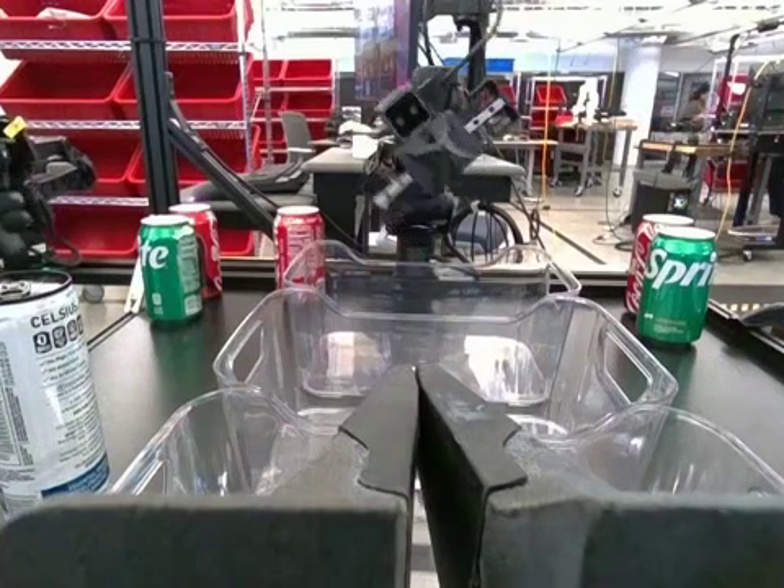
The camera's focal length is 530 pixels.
Operator: If the arm picks up objects in order from the left of the image to the right, which does it grab first, the green can at (x=681, y=263) or the red can at (x=198, y=213)?
Robot: The red can
Operator: If the red can at (x=198, y=213) tows the green can at (x=681, y=263) behind it, which way is the pair heading in the image, left or right?
Robot: Left
Operator: In pixel coordinates where y counts downward from the top row, which of the red can at (x=198, y=213) or the silver can at (x=17, y=309) has the smaller y value?
Robot: The red can
Operator: If the photo is revealed on screen with an upward wipe, which of the silver can at (x=17, y=309) or the red can at (x=198, y=213) shows up first?
Robot: The silver can
